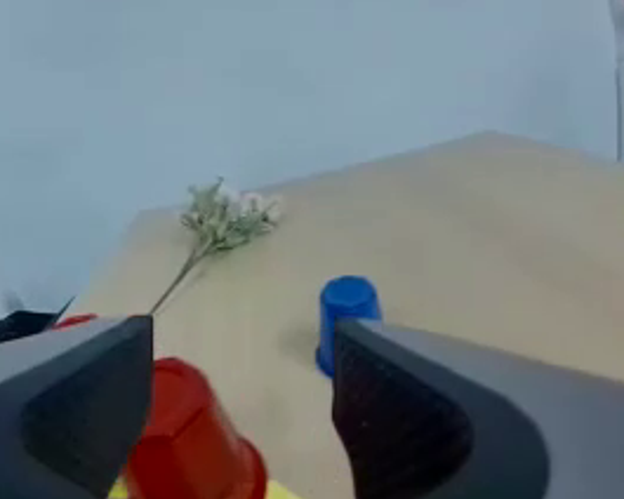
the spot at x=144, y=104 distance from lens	82.6cm.
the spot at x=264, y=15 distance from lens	78.7cm.
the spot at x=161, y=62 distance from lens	78.4cm.
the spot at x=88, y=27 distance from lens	69.7cm.
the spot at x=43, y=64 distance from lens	71.2cm.
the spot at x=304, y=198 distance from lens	76.3cm.
